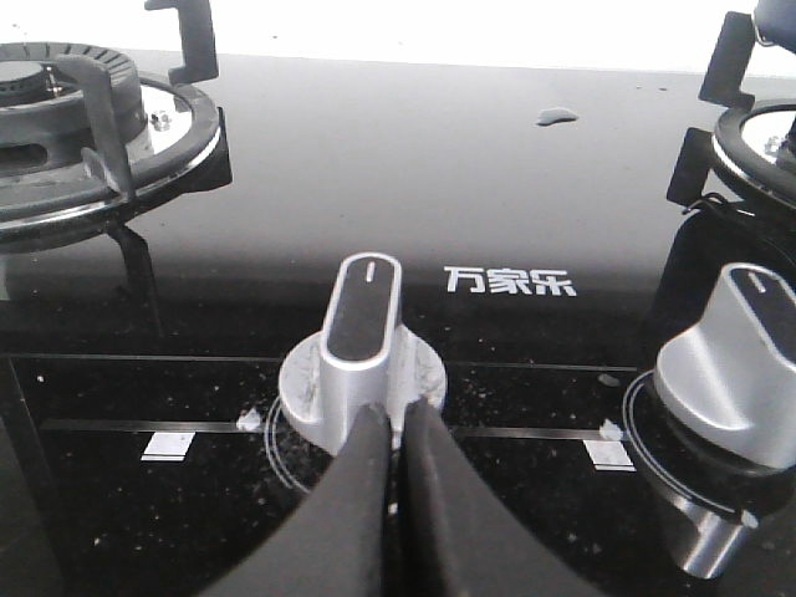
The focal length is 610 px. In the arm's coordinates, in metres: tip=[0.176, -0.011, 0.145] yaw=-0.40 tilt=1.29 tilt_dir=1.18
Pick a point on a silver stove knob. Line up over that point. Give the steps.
Silver stove knob: at (362, 350)
Spot straight below the gripper: (391, 567)
Error right in the image ≈ -0.008 m
Error up in the image ≈ 0.021 m
Image right, in the arm's axes = (cos(yaw), sin(yaw)) = (cos(-0.40), sin(-0.40)) = (0.921, -0.389)
Image up, in the arm's axes = (-sin(yaw), cos(yaw)) = (0.389, 0.921)
Move = error right * image right + error up * image up = -0.008 * (0.921, -0.389) + 0.021 * (0.389, 0.921) = (0.001, 0.022) m
Goal = tip + move = (0.176, -0.011) + (0.001, 0.022) = (0.177, 0.011) m
Length of the move = sqrt(0.001^2 + 0.022^2) = 0.022 m
Lined up before the move (within 0.02 m)? 0.022 >= 0.02, so no
